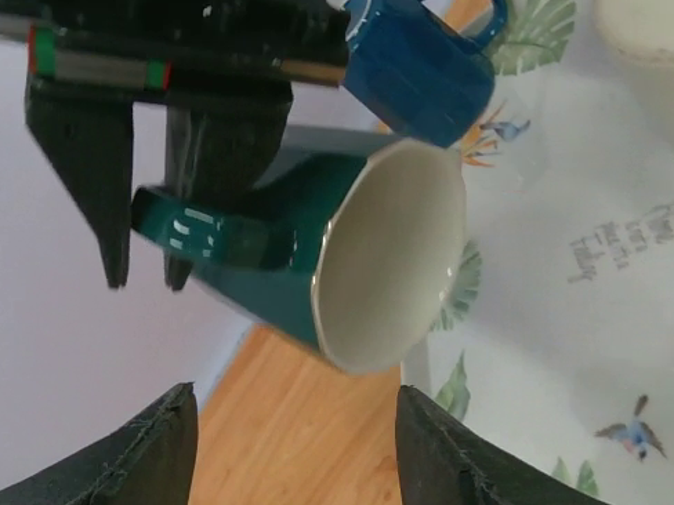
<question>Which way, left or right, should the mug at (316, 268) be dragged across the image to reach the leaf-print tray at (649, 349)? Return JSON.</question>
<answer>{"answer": "right"}</answer>
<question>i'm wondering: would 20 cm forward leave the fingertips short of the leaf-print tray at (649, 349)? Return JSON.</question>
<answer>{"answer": false}</answer>
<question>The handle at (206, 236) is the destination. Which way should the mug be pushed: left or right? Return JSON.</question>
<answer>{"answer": "left"}</answer>
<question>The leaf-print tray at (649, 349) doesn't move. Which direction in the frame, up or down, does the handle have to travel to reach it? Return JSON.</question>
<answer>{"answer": "down"}</answer>
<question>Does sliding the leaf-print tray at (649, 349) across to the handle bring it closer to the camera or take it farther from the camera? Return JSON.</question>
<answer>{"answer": "closer"}</answer>
